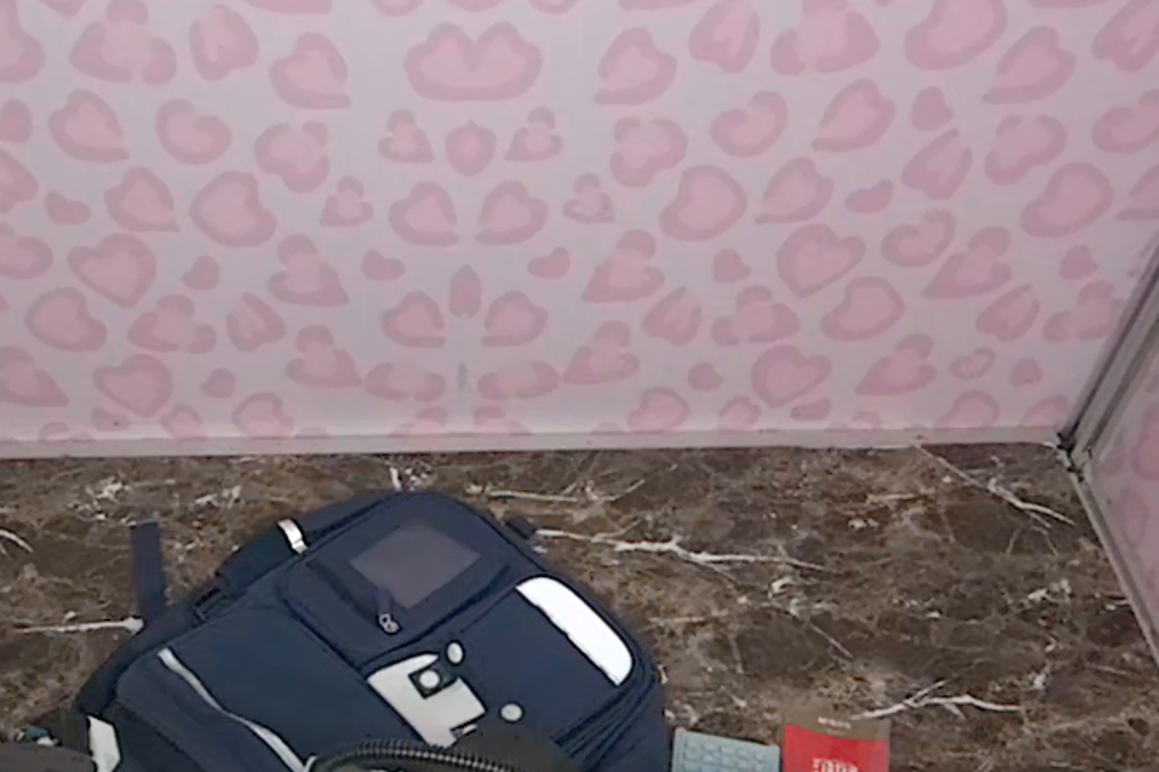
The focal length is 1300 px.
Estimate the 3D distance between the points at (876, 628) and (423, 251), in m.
0.499
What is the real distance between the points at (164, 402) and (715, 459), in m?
0.525
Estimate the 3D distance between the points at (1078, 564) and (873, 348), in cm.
26.0
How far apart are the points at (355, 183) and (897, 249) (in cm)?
46.8
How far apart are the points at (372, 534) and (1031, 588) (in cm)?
57.0
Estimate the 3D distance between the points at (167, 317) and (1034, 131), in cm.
72.9
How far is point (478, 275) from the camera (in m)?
1.129
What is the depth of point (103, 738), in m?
0.778
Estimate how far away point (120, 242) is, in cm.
110.0
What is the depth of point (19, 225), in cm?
108.8
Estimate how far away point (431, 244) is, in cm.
109.9
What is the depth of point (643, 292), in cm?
114.0
